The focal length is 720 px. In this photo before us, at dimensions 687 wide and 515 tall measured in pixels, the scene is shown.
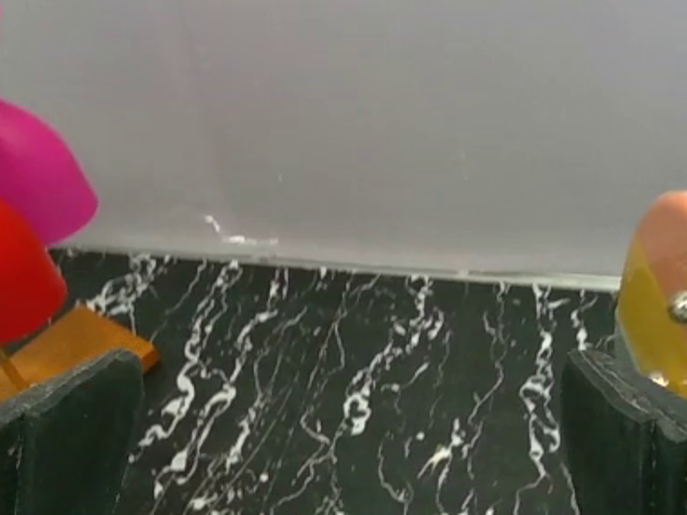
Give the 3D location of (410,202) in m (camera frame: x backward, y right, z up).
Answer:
(-0.735, 0.070, 0.057)

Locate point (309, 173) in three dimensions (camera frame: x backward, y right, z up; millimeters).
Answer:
(-749, -35, 87)

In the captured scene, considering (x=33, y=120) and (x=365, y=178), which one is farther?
(x=365, y=178)

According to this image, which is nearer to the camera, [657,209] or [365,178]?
[657,209]

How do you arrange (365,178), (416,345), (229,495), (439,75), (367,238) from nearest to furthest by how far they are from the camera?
1. (229,495)
2. (439,75)
3. (416,345)
4. (365,178)
5. (367,238)

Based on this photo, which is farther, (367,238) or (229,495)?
(367,238)

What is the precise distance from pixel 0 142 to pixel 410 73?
33.8 centimetres

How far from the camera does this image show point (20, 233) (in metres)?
0.494

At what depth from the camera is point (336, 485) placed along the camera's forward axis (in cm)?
58.2

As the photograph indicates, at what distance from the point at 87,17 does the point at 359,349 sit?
409 millimetres

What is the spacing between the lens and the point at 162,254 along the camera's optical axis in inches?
33.16

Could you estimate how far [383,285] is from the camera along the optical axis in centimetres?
74.9

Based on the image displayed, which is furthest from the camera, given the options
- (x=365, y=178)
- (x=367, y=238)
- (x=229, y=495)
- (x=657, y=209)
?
(x=367, y=238)

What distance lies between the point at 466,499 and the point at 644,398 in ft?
1.574

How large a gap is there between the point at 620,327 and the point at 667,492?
19.05 inches

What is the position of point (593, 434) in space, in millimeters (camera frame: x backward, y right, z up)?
(-124, 45, -32)

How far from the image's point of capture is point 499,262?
73.9 cm

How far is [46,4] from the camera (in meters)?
0.703

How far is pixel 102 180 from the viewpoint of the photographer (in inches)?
32.87

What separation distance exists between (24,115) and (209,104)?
0.209 m

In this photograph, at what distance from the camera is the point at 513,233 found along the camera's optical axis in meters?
0.724

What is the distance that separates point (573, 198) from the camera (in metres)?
0.680

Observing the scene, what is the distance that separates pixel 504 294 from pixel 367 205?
170 millimetres
